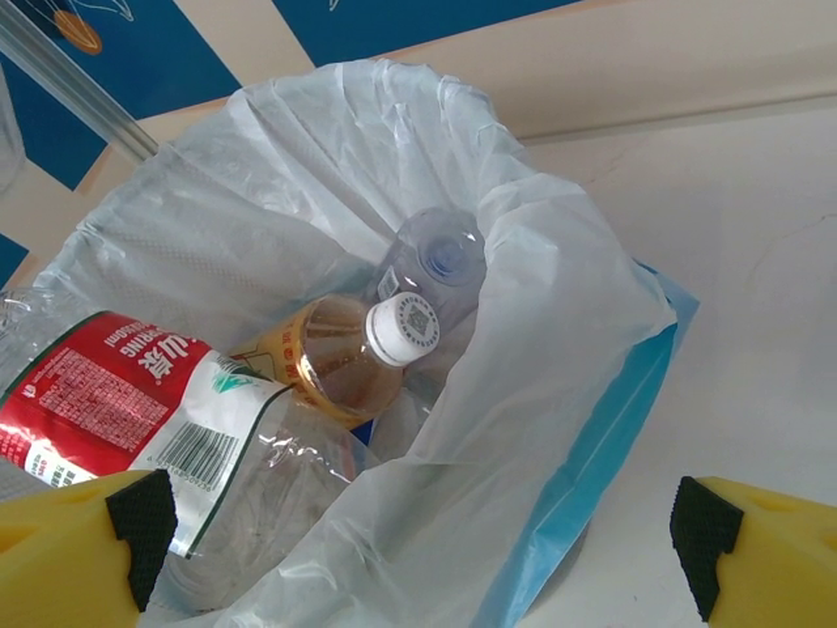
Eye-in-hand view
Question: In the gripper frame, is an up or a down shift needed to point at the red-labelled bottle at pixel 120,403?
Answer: Go down.

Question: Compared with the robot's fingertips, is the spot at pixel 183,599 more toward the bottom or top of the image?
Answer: The spot at pixel 183,599 is closer to the bottom edge than the robot's fingertips.

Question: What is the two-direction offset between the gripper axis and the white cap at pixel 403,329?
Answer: You'd move 0.8 cm to the left and 3.4 cm down.

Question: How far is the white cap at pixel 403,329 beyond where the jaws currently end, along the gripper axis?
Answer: Estimated 12.8 cm.

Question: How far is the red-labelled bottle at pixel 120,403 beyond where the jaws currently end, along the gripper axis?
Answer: Estimated 10.0 cm.

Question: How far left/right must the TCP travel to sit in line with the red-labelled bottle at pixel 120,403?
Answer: Something like 12.3 cm to the left.

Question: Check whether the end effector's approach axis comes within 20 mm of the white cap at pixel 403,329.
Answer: No.

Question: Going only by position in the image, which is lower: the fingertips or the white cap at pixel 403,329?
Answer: In the image, the fingertips appear lower than the white cap at pixel 403,329.

